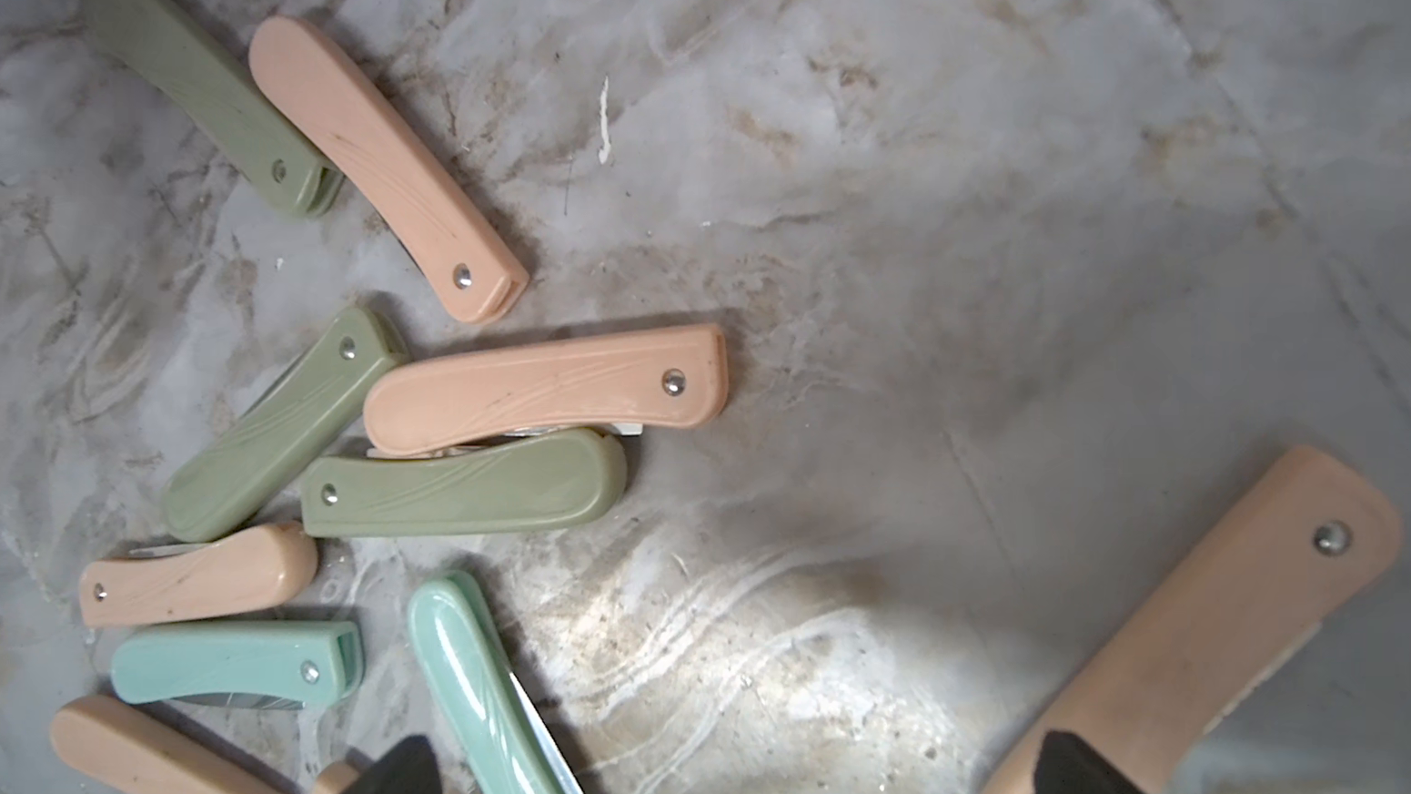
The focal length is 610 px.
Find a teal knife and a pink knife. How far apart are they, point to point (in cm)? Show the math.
Teal knife: at (515, 754), depth ≈ 15.5 cm
Pink knife: at (1204, 661), depth ≈ 11.2 cm
Gap in the image plane ≈ 14.6 cm
Depth gap = 15.5 - 11.2 = 4.3 cm
Straight-line distance = √(gap in the image plane² + depth gap²) = √(14.6² + 4.3²) = 15.2 cm
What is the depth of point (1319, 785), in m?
0.115
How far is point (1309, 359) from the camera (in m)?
0.112
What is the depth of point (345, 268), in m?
0.174
